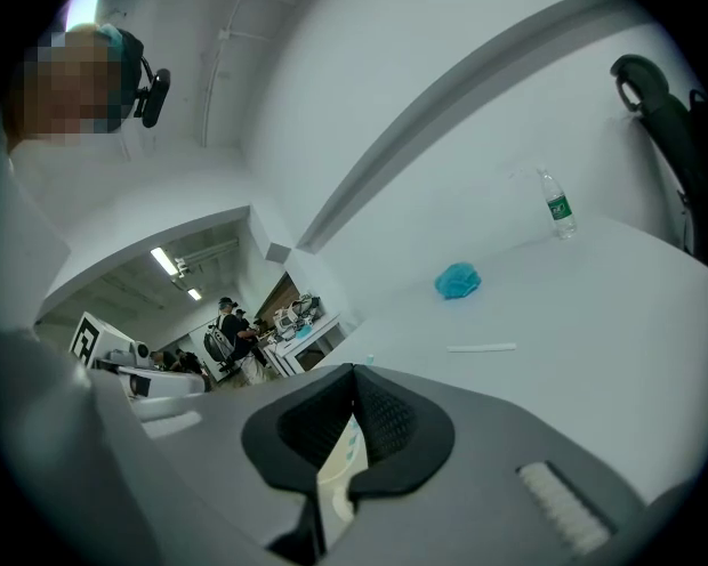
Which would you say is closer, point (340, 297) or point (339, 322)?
point (339, 322)

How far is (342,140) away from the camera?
0.811 meters

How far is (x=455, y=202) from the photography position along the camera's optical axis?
728mm

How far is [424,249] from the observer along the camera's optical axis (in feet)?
3.109

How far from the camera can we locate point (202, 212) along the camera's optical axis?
1.222 metres

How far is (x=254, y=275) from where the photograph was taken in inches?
132.07

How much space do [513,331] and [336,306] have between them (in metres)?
1.501

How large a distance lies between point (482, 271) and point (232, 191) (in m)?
2.148

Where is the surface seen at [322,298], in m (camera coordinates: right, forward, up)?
(-0.298, 1.612, -0.146)

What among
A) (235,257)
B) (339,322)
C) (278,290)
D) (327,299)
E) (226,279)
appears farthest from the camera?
(226,279)

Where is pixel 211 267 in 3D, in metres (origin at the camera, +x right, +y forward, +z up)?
(-3.996, 4.050, 0.432)

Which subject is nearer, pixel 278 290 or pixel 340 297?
pixel 340 297

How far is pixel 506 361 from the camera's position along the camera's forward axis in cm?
19.6

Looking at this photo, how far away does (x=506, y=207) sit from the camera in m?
0.579

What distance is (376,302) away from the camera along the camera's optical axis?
1.424 metres

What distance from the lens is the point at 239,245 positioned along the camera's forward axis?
330.3 centimetres

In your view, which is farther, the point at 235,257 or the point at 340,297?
the point at 235,257

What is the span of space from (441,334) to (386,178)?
906 millimetres

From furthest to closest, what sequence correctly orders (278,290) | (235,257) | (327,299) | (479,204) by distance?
(235,257)
(278,290)
(327,299)
(479,204)

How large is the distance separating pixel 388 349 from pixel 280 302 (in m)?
3.267

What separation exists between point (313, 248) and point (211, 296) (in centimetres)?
548.6

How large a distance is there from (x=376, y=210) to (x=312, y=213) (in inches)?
19.91

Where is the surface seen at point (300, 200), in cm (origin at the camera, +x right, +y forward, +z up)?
(-42.4, 126.7, 66.0)
